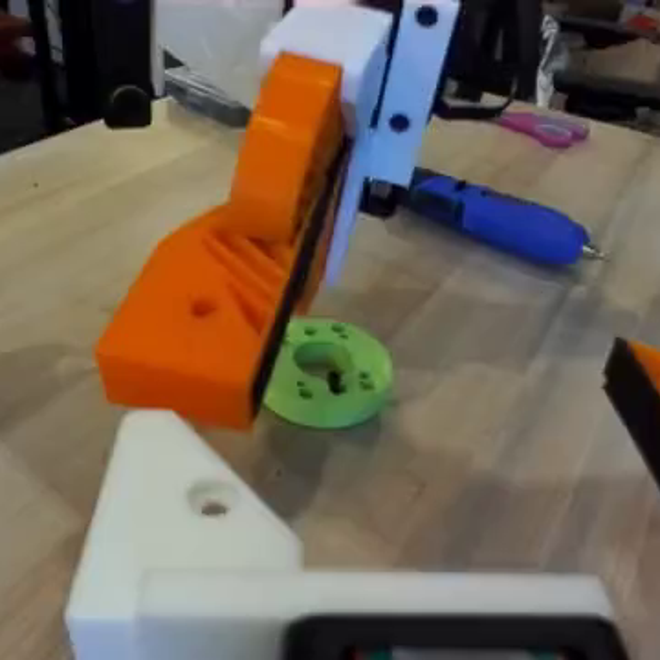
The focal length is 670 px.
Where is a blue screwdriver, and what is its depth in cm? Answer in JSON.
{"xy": [503, 217], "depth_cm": 56.5}
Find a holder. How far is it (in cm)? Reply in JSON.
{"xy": [198, 538], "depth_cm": 9.7}
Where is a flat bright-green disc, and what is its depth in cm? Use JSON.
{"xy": [329, 374], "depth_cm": 40.4}
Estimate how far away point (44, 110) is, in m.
2.794
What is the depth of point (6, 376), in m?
0.416
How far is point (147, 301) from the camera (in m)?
0.162
